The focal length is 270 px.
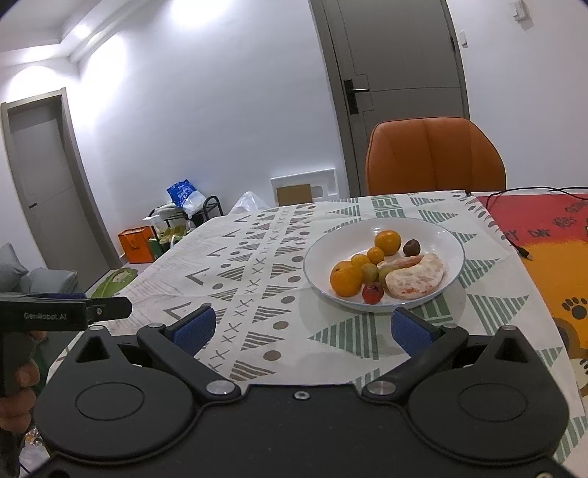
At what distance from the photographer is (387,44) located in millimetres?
1326

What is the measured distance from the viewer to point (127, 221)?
7.856 feet

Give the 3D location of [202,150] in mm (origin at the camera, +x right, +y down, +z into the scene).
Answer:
(-759, -706, 1920)

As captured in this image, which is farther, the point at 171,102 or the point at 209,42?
the point at 171,102

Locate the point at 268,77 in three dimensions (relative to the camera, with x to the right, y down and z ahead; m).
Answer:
(-0.224, -1.104, 1.585)

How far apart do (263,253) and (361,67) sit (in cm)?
154.7

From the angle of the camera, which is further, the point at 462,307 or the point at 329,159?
the point at 329,159

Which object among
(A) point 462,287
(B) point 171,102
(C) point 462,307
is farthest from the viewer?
(B) point 171,102

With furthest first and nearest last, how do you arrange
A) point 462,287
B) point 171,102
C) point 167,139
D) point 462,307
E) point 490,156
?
point 167,139
point 171,102
point 490,156
point 462,287
point 462,307

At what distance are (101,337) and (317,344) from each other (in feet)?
0.760

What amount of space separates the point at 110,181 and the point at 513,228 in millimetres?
3025

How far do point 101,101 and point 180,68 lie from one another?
1.018m

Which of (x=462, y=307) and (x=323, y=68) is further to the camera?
(x=323, y=68)

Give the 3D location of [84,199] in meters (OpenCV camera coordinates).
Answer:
(-2.160, -0.428, 2.070)

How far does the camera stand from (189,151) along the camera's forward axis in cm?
194.6

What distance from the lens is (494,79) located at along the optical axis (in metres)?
0.944

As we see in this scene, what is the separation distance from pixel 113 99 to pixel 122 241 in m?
1.406

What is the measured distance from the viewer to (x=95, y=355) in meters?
0.066

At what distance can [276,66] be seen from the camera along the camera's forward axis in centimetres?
153.9

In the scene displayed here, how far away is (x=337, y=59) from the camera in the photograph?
144.1 cm

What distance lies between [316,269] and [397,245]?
0.118 meters

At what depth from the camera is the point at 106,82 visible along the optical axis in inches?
68.22

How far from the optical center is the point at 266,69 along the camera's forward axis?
1558 mm
